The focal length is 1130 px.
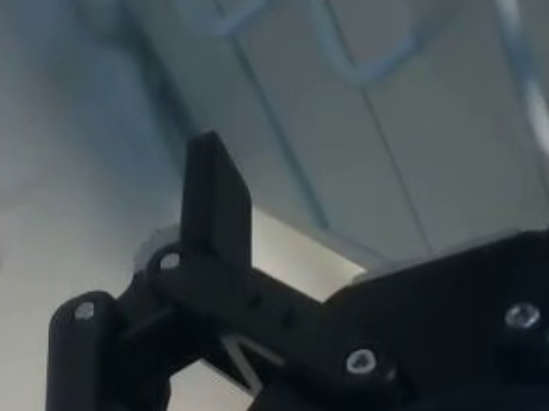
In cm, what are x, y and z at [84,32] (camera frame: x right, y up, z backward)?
(-8.3, 7.5, -49.7)

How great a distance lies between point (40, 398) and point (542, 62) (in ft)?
1.122

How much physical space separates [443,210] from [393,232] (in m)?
0.050

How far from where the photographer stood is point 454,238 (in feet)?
1.266

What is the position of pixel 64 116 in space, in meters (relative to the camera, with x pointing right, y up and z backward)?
(-0.093, 0.039, -0.504)

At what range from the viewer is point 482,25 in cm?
28.9

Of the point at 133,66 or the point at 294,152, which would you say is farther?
the point at 133,66

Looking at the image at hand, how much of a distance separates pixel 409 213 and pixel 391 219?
17 millimetres

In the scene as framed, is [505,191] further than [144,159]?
No

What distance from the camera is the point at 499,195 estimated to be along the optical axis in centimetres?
34.1

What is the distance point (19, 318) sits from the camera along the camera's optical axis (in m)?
0.522

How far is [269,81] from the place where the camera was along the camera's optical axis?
0.425 meters

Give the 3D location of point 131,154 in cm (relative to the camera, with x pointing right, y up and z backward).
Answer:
(-6.6, 2.4, -52.7)

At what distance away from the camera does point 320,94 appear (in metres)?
0.397

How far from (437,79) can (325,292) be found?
0.985 ft

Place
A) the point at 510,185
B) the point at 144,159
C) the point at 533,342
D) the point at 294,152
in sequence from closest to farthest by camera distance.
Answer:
the point at 533,342 → the point at 510,185 → the point at 294,152 → the point at 144,159

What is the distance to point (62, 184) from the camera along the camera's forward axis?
51.3 centimetres

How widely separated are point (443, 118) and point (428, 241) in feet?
0.260

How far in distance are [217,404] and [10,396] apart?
0.119m

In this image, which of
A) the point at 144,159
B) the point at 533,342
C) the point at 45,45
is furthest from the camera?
the point at 144,159

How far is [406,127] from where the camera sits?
36.1cm

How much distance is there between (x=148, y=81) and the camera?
520 mm

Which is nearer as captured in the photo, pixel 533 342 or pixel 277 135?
pixel 533 342
